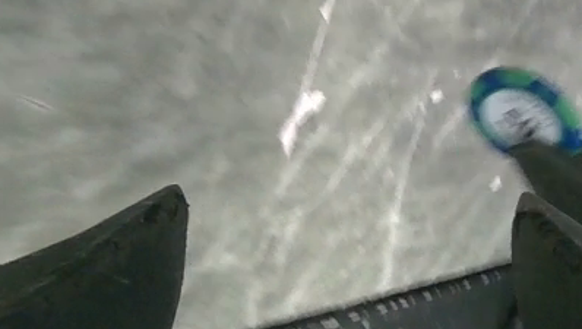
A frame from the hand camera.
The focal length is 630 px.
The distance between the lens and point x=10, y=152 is 9in.
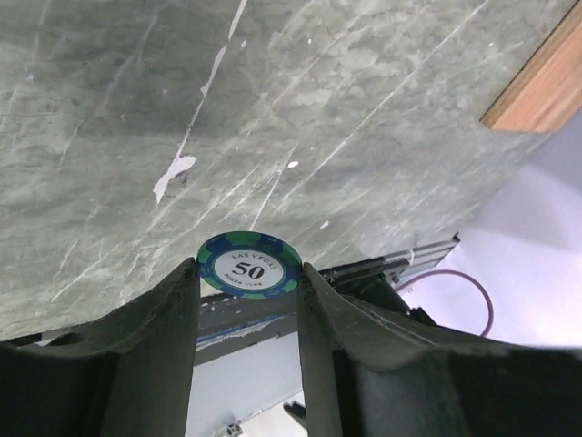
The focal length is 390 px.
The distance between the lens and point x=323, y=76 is 8in.
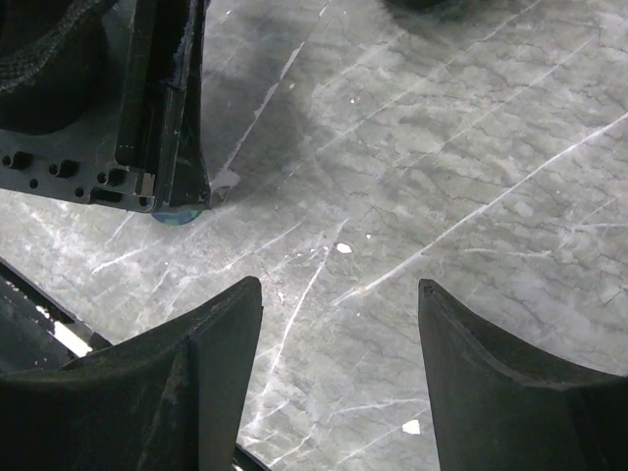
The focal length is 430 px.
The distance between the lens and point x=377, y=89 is 9in.
